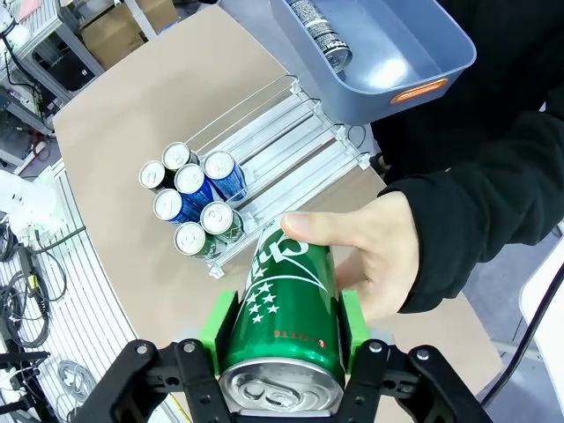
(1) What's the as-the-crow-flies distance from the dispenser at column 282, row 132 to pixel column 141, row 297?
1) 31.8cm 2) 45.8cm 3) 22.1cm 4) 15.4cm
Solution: 2
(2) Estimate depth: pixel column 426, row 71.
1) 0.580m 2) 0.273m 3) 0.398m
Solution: 3
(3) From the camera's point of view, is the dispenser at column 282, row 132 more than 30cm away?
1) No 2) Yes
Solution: 2
